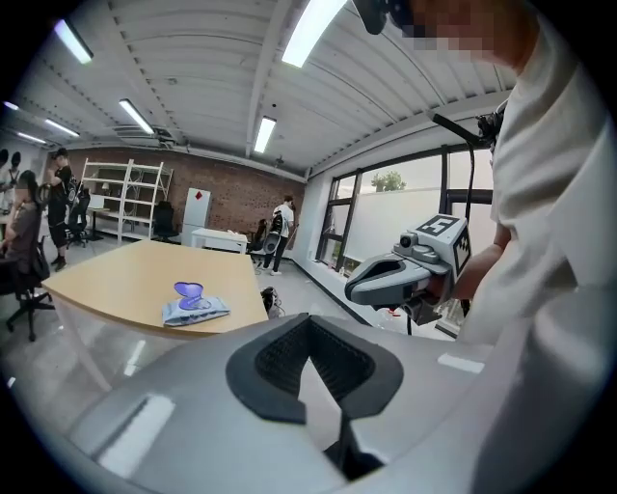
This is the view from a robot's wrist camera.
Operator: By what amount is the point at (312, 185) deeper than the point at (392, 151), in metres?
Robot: 2.23
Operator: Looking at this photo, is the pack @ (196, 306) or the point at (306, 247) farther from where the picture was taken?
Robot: point at (306, 247)
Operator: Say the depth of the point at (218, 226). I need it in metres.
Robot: 3.73
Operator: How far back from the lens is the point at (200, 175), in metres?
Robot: 3.22
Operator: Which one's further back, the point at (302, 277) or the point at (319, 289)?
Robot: point at (302, 277)
